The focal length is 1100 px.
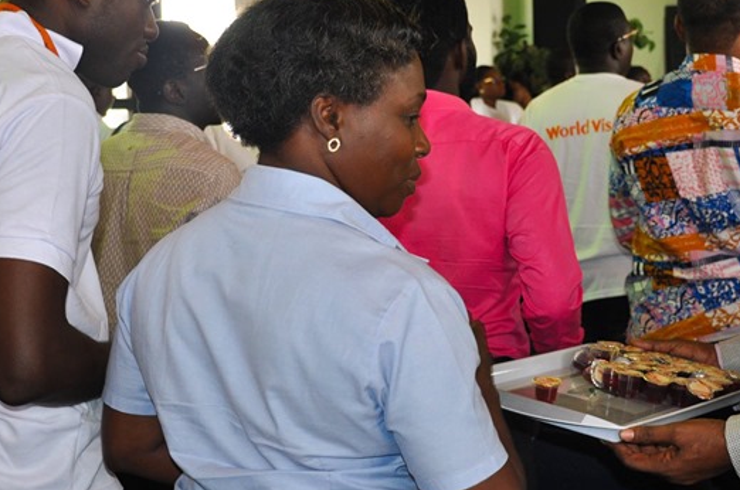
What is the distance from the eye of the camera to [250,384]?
115 cm

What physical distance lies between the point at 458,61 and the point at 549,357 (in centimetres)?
93

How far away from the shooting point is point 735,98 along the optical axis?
239 centimetres

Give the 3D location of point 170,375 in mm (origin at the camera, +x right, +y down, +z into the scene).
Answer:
(-218, 144, 1213)

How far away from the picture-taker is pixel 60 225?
1391 millimetres

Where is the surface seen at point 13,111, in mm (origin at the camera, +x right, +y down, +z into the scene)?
(-452, -170, 1404)

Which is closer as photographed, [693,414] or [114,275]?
[693,414]

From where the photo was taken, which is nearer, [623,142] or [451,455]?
[451,455]

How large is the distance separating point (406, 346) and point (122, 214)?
126 cm

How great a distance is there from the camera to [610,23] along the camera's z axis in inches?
145

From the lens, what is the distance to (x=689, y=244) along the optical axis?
8.02 ft

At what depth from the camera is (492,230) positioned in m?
2.44

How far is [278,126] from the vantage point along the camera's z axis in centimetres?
121

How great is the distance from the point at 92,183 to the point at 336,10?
47cm

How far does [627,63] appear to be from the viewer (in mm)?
3867

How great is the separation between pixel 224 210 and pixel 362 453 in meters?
0.30

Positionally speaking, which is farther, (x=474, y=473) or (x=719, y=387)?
(x=719, y=387)

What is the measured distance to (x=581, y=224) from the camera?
11.8ft

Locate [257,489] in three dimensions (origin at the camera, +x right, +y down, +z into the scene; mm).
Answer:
(-119, 258, 1168)

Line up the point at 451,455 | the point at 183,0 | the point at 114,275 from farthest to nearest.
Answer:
the point at 183,0 → the point at 114,275 → the point at 451,455

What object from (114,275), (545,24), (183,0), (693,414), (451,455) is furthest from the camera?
(545,24)

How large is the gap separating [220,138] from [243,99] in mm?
3839

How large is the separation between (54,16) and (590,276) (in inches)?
91.4
